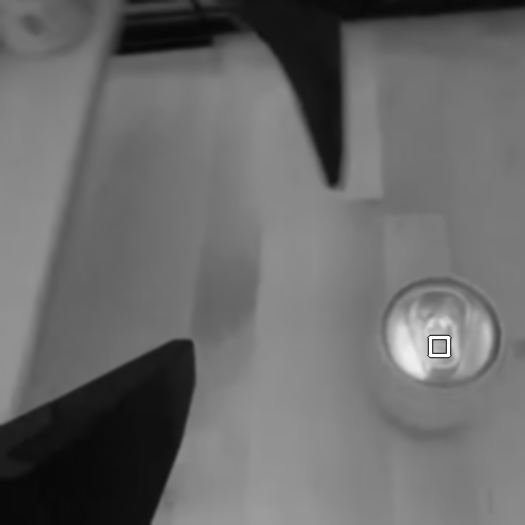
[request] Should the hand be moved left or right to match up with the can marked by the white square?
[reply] Right.
